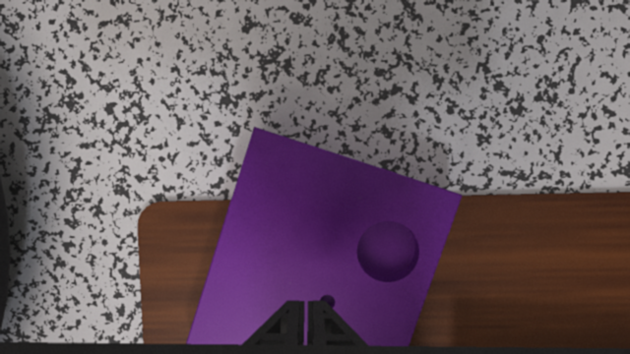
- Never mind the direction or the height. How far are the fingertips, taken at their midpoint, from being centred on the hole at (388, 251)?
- 1.2 inches
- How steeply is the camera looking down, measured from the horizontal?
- 86°
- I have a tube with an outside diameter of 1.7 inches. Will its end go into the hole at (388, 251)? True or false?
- False
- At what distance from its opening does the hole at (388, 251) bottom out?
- 0.3 inches
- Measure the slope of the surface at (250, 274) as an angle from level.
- 0°
